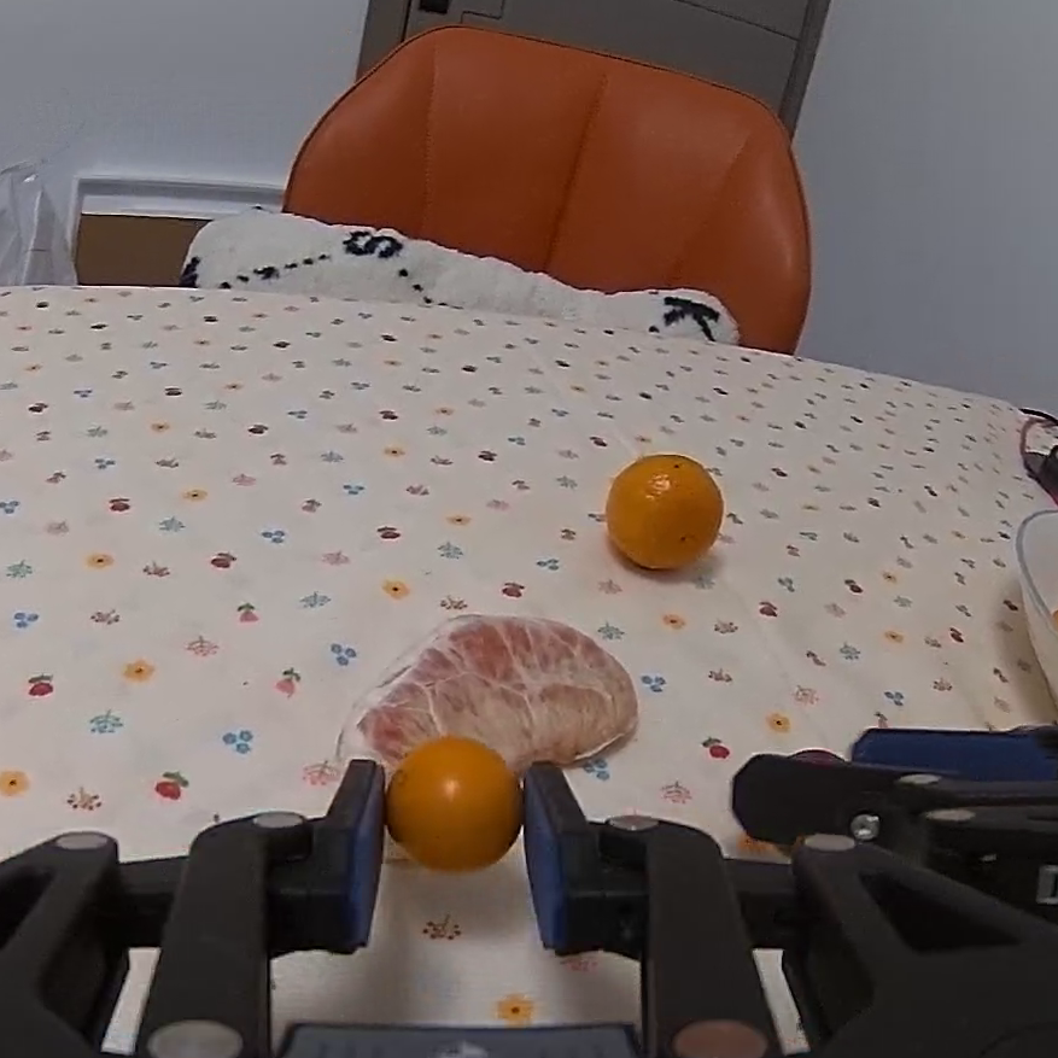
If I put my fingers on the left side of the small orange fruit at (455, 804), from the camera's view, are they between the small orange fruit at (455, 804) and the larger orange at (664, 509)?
No
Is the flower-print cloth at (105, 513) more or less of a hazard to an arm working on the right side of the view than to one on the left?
Less
